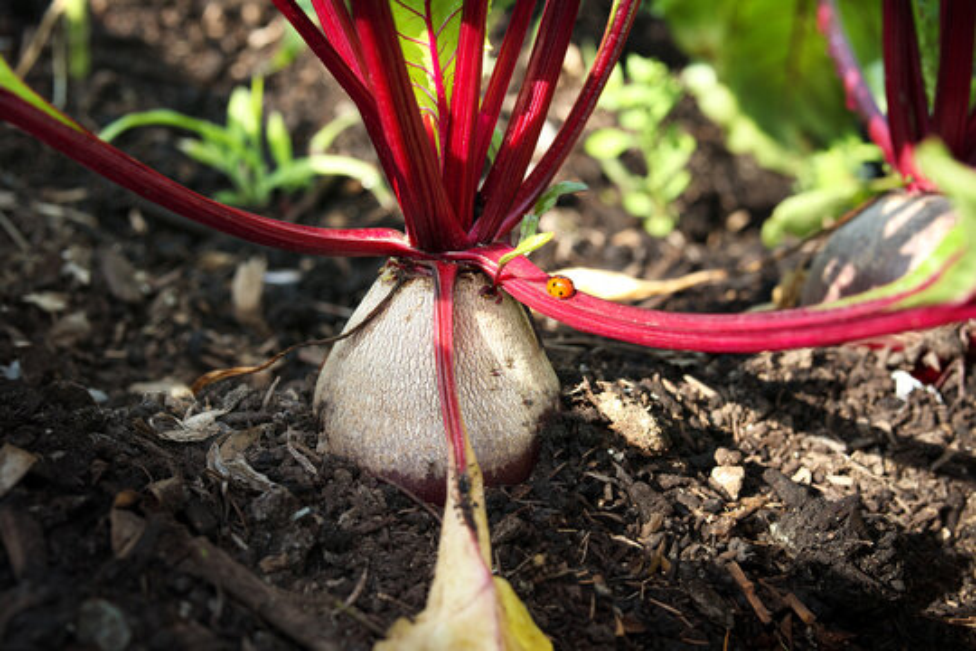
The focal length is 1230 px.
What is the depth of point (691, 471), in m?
0.333
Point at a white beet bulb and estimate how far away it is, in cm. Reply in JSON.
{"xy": [405, 386], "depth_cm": 31.0}
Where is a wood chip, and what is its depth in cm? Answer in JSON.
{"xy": [749, 592], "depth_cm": 30.0}
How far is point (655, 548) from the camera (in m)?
0.306
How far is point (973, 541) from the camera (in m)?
0.338
